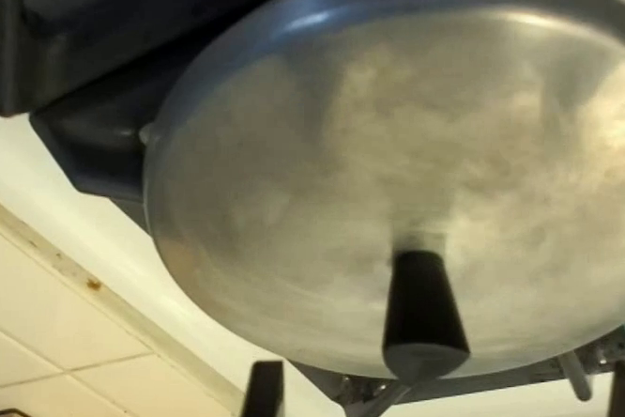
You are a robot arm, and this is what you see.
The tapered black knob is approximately 0.8 in in width.
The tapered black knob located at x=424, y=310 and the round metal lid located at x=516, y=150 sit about 1.8 in from each other.
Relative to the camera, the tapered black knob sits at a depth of 6.9 in.
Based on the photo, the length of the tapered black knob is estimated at 1.4 in.
